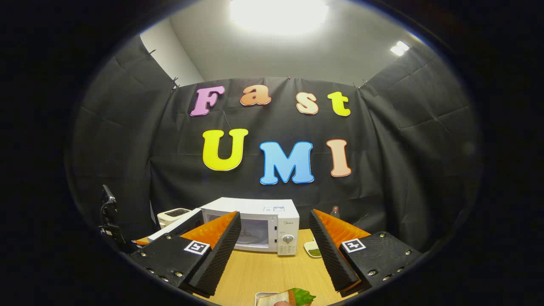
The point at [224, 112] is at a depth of ninety-three centimetres.
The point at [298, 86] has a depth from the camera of one hundred centimetres.
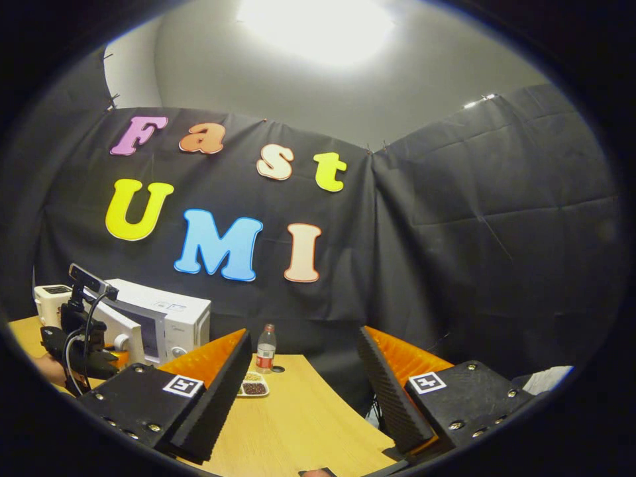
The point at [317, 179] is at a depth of one hundred eight centimetres.
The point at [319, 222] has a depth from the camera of one hundred five centimetres.
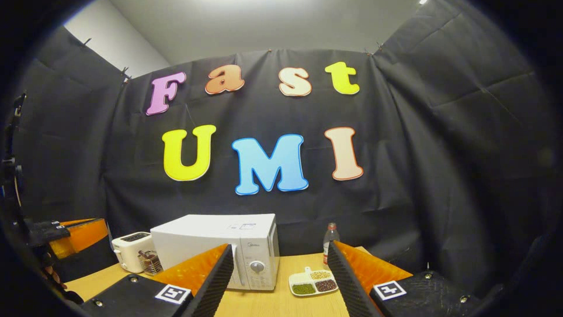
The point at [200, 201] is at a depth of eighty-seven centimetres.
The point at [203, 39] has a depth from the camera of one hundred seventy centimetres.
